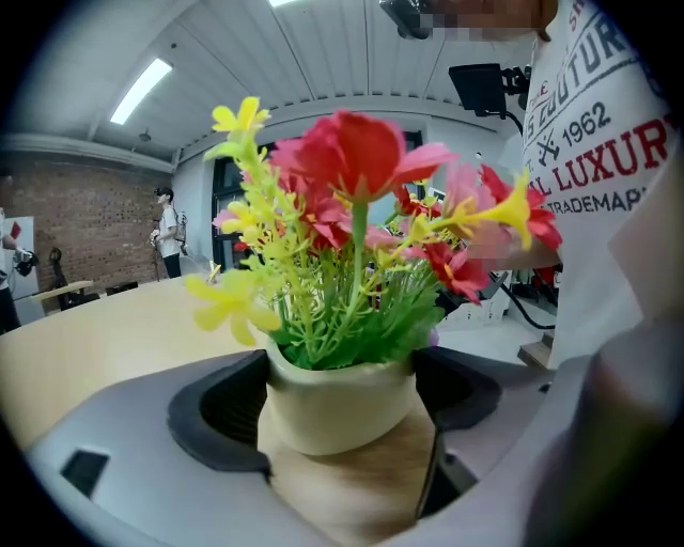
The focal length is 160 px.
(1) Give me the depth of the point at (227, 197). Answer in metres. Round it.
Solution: Roughly 2.4 m from the viewpoint.
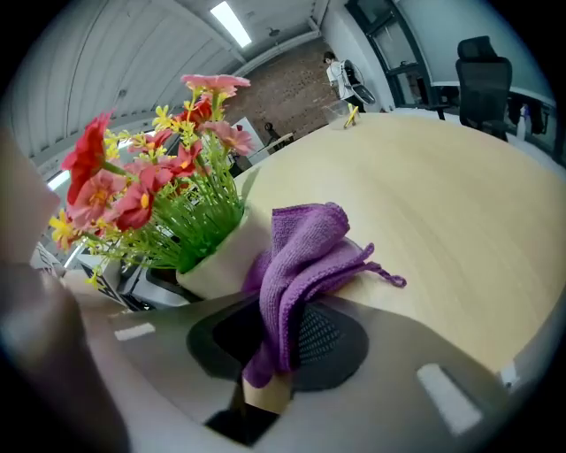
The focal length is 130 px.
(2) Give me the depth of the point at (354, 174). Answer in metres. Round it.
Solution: Roughly 0.2 m from the viewpoint.
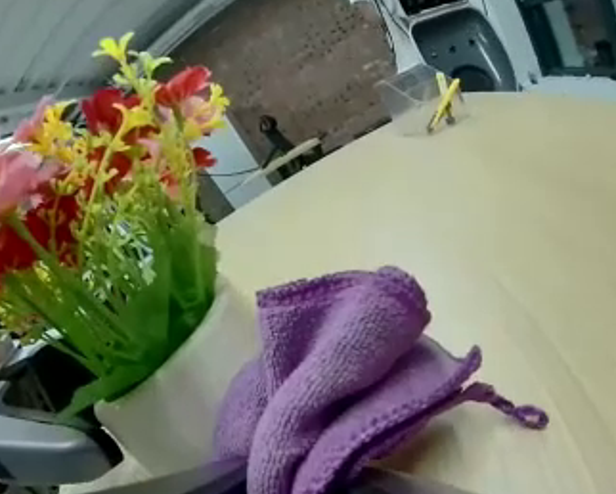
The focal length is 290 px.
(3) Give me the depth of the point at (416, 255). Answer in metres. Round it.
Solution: Roughly 0.2 m from the viewpoint.
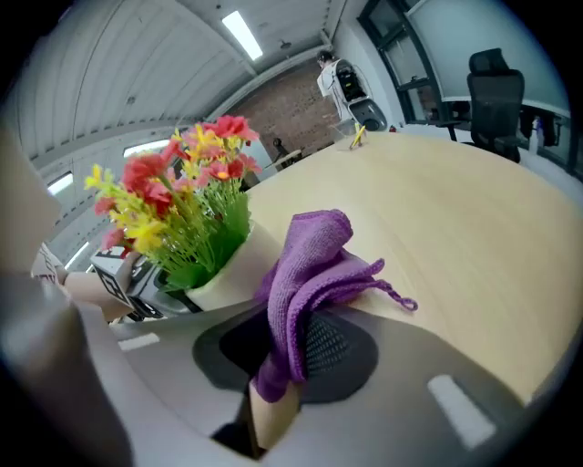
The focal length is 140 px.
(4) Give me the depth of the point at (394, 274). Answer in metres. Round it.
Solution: Roughly 0.1 m from the viewpoint.
